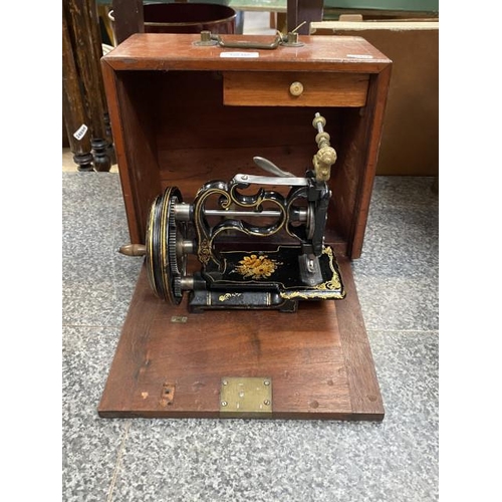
Query: For this image, determine the depth of the wooden table leg at (74, 104). Answer in a sentence.
Result: Looking through the camera, the wooden table leg at (74, 104) is about 141.6 cm away.
Query: For this image, determine the depth of the wooden top panel. Answer in a sentence.
Result: Looking through the camera, the wooden top panel is about 88.1 cm away.
Query: For this image, determine the depth of the spot at (349, 370). Answer in a sentence.
Result: Looking through the camera, the spot at (349, 370) is about 87.2 cm away.
Query: For this image, determine the depth of the spot at (296, 87). Answer in a sentence.
Result: Looking through the camera, the spot at (296, 87) is about 90.3 cm away.
Query: For this image, determine the depth of the wooden base board. Answer in a sentence.
Result: Looking through the camera, the wooden base board is about 89.5 cm away.
Query: For this image, determine the depth of the spot at (332, 29). Answer in a sentence.
Result: Looking through the camera, the spot at (332, 29) is about 115.7 cm away.
Query: Distance from the wooden base board at (241, 349) to the wooden table leg at (74, 104)? Answer in a sentence.
Result: The Euclidean distance from the wooden table leg at (74, 104) to the wooden base board at (241, 349) measures 73.8 cm.
Query: Please tell me the depth of the spot at (307, 14) as seen from the camera. Answer in a sentence.
Result: The spot at (307, 14) lies at roughly 108.6 cm from the camera.
